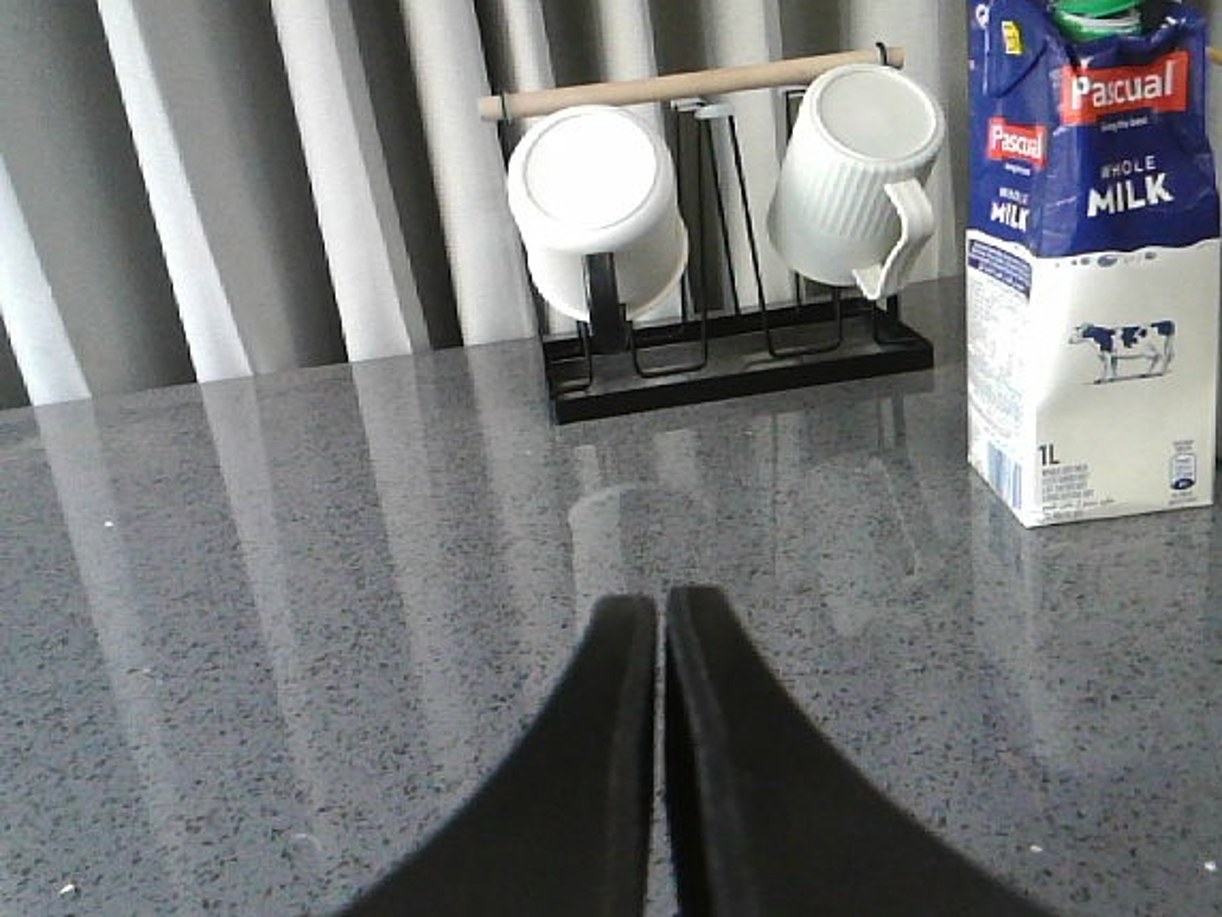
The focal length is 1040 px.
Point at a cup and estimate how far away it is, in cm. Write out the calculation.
Location: (851, 216)
Endpoints: (829, 282), (897, 71)
Size in pixels = √((897 - 829)² + (282 - 71)²) = 222 px
Real size ≈ 11.8 cm
Depth = focal length · real size / size in pixels = 1040 · 11.8 / 222 = 55.3 cm
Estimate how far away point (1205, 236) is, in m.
0.375
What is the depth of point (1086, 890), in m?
0.256
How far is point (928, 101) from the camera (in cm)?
54.6
